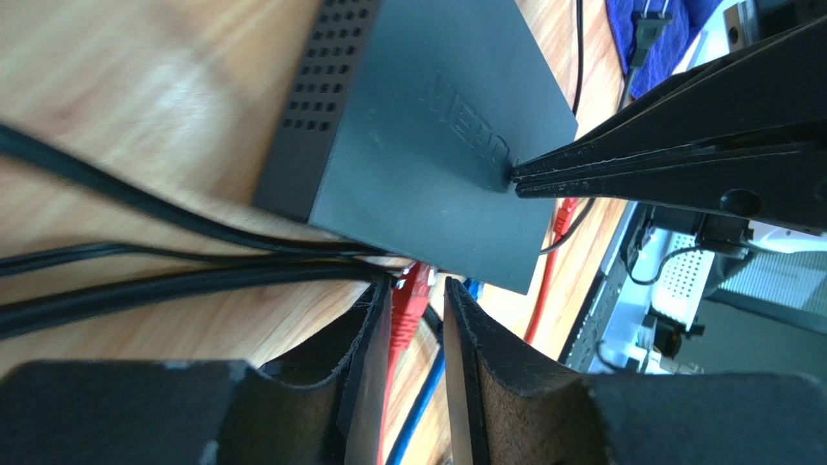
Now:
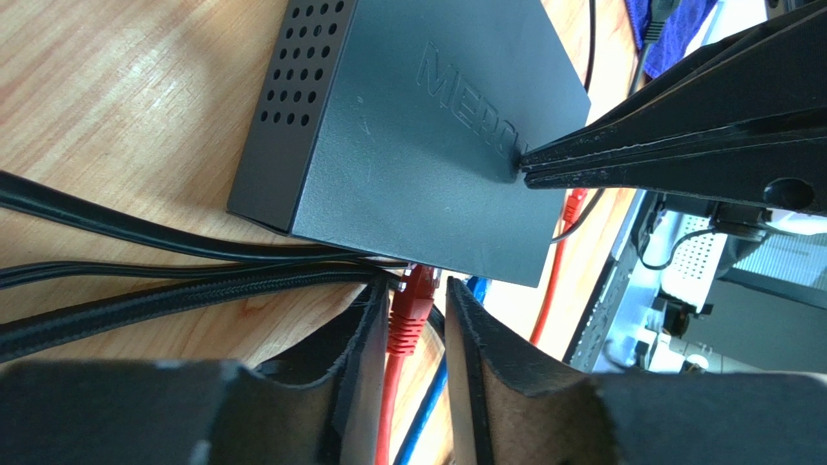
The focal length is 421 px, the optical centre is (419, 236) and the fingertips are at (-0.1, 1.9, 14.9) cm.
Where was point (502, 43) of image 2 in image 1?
[495, 67]
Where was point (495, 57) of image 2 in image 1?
[489, 78]
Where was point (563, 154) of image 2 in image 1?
[550, 167]
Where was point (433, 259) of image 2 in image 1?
[430, 257]
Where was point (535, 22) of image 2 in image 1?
[526, 49]
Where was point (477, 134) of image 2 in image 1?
[472, 146]
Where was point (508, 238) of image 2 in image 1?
[499, 244]
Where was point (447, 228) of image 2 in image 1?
[444, 230]
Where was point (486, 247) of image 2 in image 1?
[479, 250]
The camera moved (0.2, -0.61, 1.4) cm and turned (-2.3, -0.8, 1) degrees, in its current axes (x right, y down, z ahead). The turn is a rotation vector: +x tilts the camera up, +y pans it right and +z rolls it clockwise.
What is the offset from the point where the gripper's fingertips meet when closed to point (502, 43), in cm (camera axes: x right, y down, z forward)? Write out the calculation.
Same point in image 1: (495, 67)
Lens distortion: small
Without the rotation = (495, 67) rotated by (2.3, 0.8, -1) degrees = (499, 45)
Parallax in x = 499 - 502 = -3 px, too small to triangulate
Depth ≈ 13.2 cm
Right of the camera = (x - centre x) * depth / focal length = (502 - 419) * 13.2 / 421 = 2.6 cm
Down from the camera = (y - centre y) * depth / focal length = (43 - 236) * 13.2 / 421 = -6.1 cm
From the fingertips = (right, down, depth) - fingertips = (2.6, -6.1, 13.2) - (-0.1, 1.9, 14.9) = (2.7, -8.0, -1.7) cm
Between the fingers? no
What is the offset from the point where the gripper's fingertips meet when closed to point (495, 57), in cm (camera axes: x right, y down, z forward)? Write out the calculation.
Same point in image 1: (489, 78)
Lens distortion: small
Without the rotation = (489, 78) rotated by (2.3, 0.8, -1) degrees = (493, 57)
Parallax in x = 493 - 495 = -2 px, too small to triangulate
Depth ≈ 13.0 cm
Right of the camera = (x - centre x) * depth / focal length = (495 - 419) * 13.0 / 421 = 2.3 cm
Down from the camera = (y - centre y) * depth / focal length = (57 - 236) * 13.0 / 421 = -5.5 cm
From the fingertips = (right, down, depth) - fingertips = (2.3, -5.5, 13.0) - (-0.1, 1.9, 14.9) = (2.4, -7.4, -1.9) cm
Between the fingers? no
